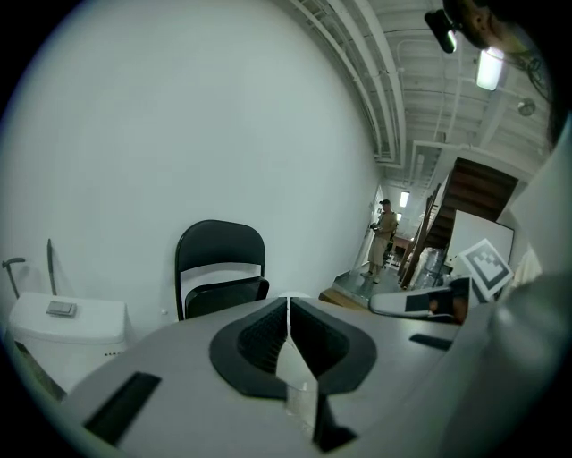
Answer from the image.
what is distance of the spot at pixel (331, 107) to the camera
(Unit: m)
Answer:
It's roughly 0.863m from the lens.
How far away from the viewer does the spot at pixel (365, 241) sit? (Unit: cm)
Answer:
That's 287.7cm.
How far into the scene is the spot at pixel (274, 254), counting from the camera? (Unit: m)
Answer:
Roughly 0.887m from the viewpoint.
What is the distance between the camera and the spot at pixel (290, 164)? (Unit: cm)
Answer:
Estimated at 76.0cm.
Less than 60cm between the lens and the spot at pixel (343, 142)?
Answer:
no
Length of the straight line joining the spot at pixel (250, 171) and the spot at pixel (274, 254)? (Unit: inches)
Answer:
I get 21.0in.
